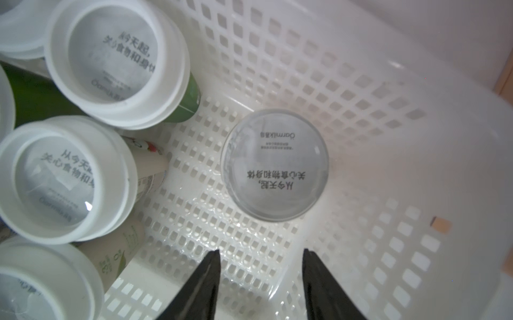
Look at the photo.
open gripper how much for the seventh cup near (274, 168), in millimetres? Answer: 70 mm
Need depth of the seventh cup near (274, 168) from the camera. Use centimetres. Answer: 11.6 cm
